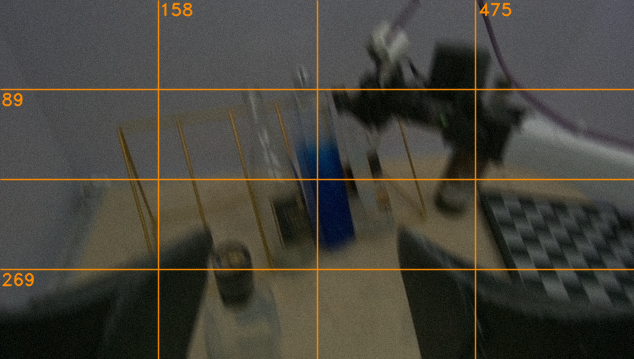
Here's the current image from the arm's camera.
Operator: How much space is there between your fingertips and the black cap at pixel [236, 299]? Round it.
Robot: 0.14 m.
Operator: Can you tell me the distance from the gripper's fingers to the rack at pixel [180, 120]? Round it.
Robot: 0.44 m.
